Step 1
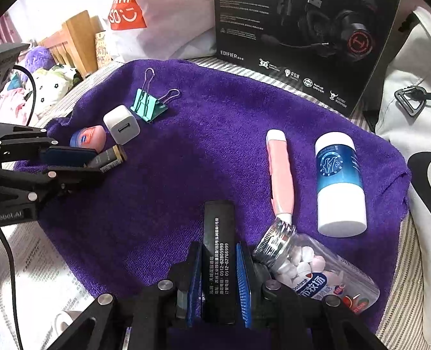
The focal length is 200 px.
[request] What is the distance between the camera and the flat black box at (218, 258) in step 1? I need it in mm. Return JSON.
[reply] {"estimate_mm": 109}
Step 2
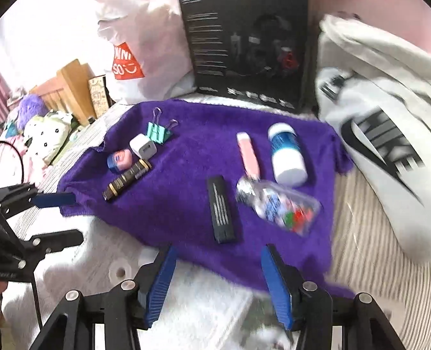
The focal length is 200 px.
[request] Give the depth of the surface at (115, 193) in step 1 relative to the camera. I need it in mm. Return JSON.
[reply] {"estimate_mm": 149}
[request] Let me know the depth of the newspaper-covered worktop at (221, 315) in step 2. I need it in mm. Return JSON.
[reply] {"estimate_mm": 143}
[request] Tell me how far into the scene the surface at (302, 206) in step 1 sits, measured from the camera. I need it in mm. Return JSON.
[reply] {"estimate_mm": 134}
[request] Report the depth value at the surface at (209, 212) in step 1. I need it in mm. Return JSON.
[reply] {"estimate_mm": 126}
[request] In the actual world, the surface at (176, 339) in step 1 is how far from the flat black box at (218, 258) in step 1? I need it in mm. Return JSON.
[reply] {"estimate_mm": 59}
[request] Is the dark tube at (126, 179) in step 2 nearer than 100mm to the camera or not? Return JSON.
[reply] {"estimate": false}
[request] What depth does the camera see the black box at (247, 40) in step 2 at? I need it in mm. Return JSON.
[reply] {"estimate_mm": 251}
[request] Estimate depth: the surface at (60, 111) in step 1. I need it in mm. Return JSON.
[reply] {"estimate_mm": 245}
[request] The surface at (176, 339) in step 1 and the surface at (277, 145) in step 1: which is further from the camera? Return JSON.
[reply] {"estimate": "surface at (277, 145) in step 1"}
